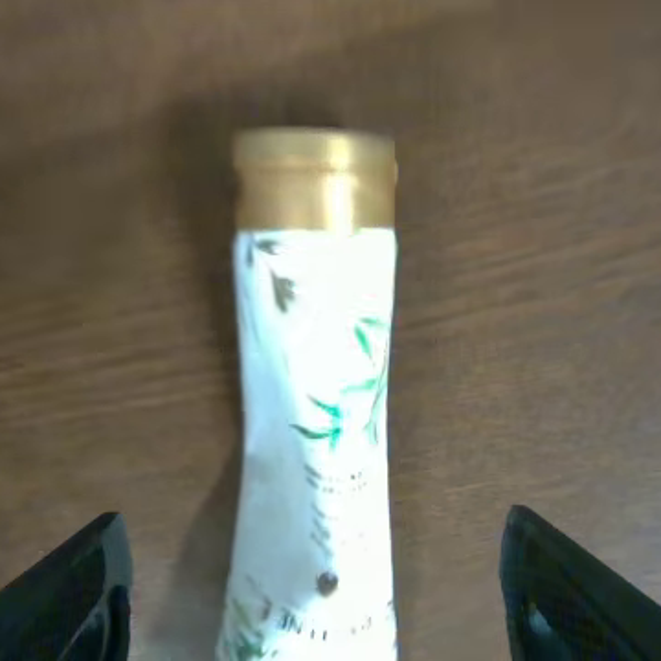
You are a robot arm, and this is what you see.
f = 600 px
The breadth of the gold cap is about 2.7cm.
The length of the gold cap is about 4.5cm.
